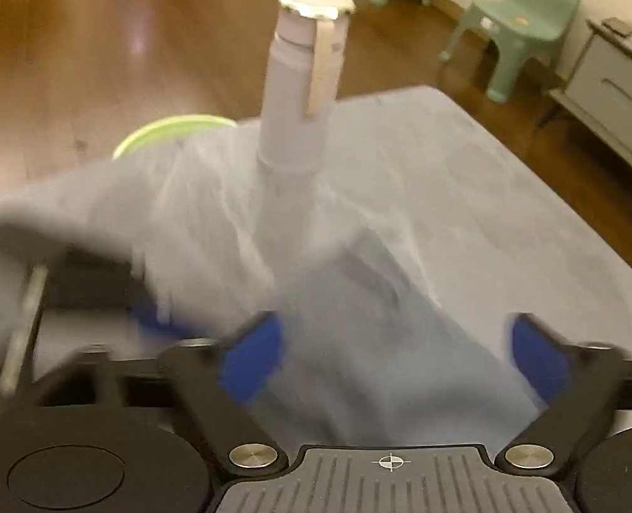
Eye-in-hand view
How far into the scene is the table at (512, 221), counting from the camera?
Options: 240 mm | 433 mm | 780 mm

433 mm

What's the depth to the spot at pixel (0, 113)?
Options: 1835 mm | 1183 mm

1183 mm

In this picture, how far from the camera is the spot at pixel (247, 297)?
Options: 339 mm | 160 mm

339 mm

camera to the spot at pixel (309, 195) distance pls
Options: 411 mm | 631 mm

411 mm

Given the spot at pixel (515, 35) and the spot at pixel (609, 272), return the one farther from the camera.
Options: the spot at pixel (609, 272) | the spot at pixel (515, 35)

the spot at pixel (515, 35)

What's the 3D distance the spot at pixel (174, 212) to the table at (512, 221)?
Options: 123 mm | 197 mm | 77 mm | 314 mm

314 mm

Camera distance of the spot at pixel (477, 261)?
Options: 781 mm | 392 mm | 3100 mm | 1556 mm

392 mm

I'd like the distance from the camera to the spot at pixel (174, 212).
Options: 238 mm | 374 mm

374 mm

